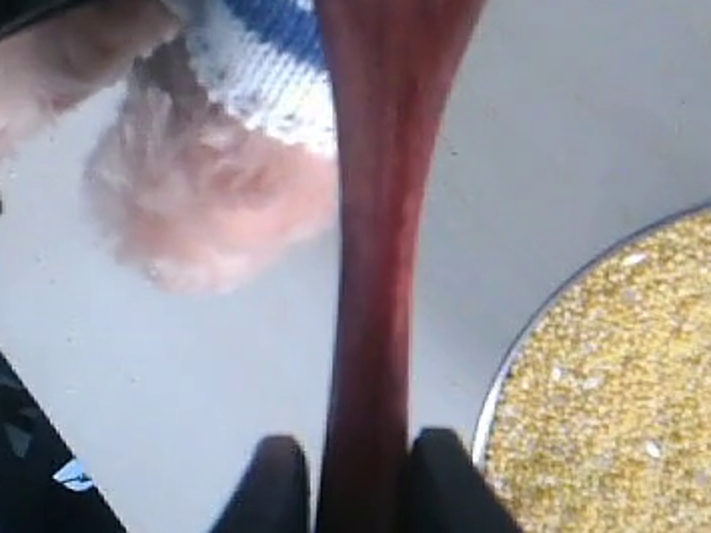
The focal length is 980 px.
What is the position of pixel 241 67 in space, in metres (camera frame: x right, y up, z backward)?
(-0.022, 0.039, -0.191)

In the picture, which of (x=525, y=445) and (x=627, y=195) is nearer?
(x=525, y=445)

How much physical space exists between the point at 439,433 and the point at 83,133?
0.26m

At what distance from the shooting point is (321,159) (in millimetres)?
200

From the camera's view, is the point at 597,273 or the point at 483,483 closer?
the point at 483,483

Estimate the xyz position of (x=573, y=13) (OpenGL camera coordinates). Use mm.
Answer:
(57, 66, -258)

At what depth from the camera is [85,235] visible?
0.36m

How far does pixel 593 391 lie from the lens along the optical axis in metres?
0.21

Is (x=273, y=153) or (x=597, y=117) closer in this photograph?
(x=273, y=153)

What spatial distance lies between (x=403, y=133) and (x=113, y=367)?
0.27 meters

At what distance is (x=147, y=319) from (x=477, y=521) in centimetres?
26.5

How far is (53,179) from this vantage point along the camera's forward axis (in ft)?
1.18

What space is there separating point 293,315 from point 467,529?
224 mm

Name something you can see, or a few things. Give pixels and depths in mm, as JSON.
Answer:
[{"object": "spoon", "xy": [387, 117], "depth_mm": 108}]

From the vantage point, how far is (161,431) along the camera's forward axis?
350mm

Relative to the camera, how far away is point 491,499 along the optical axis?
99 millimetres

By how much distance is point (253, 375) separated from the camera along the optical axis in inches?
12.86

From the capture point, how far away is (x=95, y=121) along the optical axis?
34.6cm
